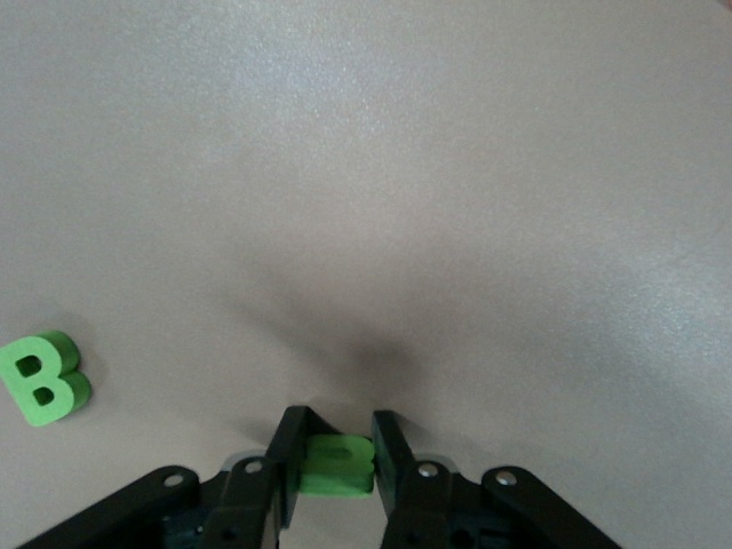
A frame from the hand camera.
[INFO] the green letter located at column 336, row 466 observed depth: 14 cm.
[INFO] the point at column 563, row 371 observed depth: 15 cm.
[INFO] the point at column 388, row 334 depth: 15 cm.
[INFO] the point at column 183, row 211 depth estimate: 15 cm.
[INFO] depth reading for the point at column 451, row 397: 15 cm.
[INFO] the point at column 675, row 365 camera distance: 14 cm.
[INFO] depth reading for the point at column 318, row 326: 15 cm.
